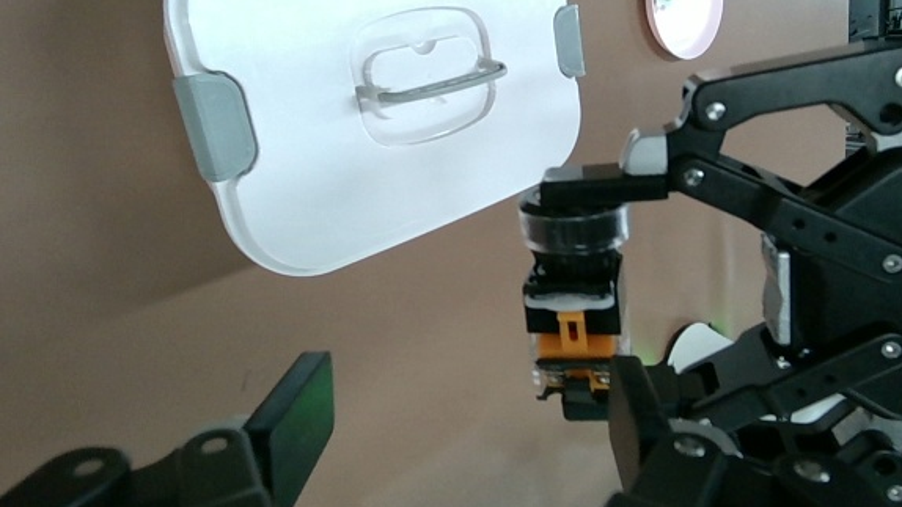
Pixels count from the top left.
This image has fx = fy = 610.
Question: To put the box seen at 315,145 dead centre, is aiming the camera a bit more to the right the correct fix? Answer in JSON.
Answer: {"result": "no"}

Question: If the goal is to get the box seen at 315,145 nearer the photo's vertical midline, should I tap its right or left side? Answer in JSON.
Answer: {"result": "left"}

